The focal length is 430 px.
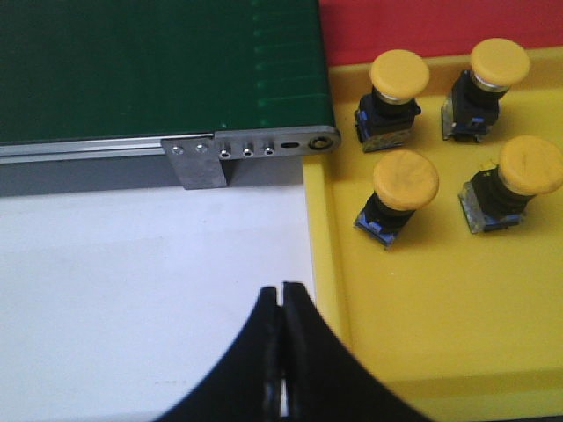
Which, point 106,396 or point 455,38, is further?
point 455,38

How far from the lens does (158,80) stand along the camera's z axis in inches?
11.47

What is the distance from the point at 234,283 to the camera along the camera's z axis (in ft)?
0.998

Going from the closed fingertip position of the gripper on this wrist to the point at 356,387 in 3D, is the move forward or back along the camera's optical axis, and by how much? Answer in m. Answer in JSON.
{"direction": "back", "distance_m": 0.048}

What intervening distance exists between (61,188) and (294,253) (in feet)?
0.616

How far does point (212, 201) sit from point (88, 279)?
0.336 feet

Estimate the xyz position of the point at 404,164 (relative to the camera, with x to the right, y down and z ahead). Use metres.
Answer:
(0.073, -0.021, 0.251)

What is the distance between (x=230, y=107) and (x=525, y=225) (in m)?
0.224

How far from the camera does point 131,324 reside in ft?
0.965

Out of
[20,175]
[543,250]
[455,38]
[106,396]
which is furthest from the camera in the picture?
[455,38]

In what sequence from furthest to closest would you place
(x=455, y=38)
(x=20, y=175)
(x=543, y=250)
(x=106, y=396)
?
(x=455, y=38) > (x=20, y=175) > (x=543, y=250) > (x=106, y=396)

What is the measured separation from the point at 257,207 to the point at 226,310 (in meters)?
0.079

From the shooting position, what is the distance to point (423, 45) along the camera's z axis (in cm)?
35.2

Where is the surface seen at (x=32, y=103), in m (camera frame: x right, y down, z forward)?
(-0.160, -0.063, 0.285)

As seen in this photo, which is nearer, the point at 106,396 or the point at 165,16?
the point at 106,396

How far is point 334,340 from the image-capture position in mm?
85

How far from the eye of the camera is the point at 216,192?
334 mm

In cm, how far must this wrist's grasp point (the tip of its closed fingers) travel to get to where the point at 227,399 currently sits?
5.2

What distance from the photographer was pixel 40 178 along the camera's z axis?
1.120 ft

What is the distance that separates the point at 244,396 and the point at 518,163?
23.6cm

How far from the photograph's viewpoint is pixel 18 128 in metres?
0.276

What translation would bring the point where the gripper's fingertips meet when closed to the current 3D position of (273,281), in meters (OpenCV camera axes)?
(-0.007, 0.025, 0.188)

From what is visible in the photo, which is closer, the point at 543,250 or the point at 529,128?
the point at 543,250

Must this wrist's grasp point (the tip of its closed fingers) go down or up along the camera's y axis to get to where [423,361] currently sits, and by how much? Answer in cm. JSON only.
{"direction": "down", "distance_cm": 7.1}

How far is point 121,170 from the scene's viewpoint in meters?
0.343

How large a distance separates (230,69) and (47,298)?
0.663ft

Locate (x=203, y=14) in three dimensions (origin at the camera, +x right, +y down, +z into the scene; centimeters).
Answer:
(-5.4, -13.4, 31.5)
